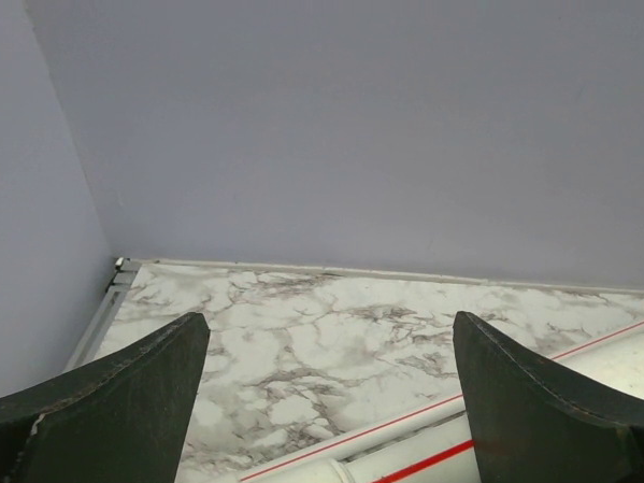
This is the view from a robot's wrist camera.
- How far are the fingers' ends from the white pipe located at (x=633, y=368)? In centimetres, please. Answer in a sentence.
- Measured at the fingertips, my distance to the white pipe located at (x=633, y=368) is 10.0 cm.
